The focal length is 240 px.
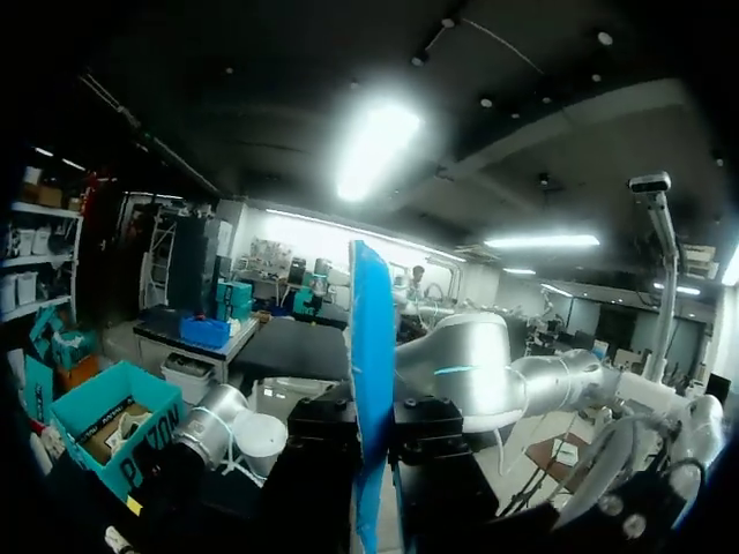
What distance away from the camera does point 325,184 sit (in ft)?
12.472

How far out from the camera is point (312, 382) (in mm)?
1187

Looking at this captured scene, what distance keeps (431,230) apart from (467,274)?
51.64 inches

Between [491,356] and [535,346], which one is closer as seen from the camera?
[491,356]

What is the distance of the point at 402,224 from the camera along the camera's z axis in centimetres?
498.8

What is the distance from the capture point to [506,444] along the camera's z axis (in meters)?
1.746

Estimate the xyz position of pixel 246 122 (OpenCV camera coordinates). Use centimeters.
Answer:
(-169.8, -204.9, 216.6)

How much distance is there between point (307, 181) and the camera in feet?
12.631

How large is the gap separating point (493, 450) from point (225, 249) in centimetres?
509.1

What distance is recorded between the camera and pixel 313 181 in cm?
378.5

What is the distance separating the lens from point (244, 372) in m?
1.097

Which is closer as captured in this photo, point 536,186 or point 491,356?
point 491,356

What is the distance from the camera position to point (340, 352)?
166.8 centimetres

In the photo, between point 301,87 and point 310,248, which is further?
point 310,248

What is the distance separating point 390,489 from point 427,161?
3204 millimetres

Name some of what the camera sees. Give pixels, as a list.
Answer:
- insole (371, 368)

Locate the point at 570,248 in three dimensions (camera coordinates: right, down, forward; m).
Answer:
(3.585, -0.735, 3.601)

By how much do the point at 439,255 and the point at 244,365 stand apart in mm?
4740
